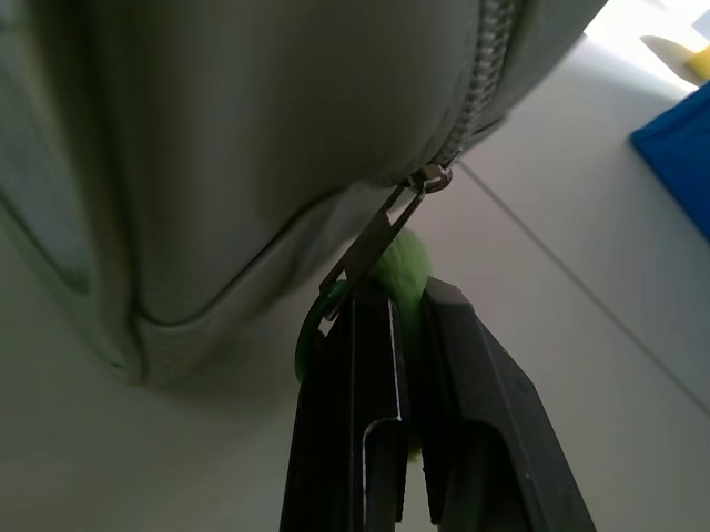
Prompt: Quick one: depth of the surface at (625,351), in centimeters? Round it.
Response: I'd estimate 20 cm.

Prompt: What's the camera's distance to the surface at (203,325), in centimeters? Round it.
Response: Looks like 8 cm.

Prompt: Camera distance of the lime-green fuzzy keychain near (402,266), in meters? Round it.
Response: Depth: 0.08 m.

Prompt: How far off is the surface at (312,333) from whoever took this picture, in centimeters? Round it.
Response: Around 9 cm.

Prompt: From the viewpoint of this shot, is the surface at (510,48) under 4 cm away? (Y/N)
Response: N

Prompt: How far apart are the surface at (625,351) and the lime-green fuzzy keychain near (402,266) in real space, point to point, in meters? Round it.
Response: Roughly 0.18 m.

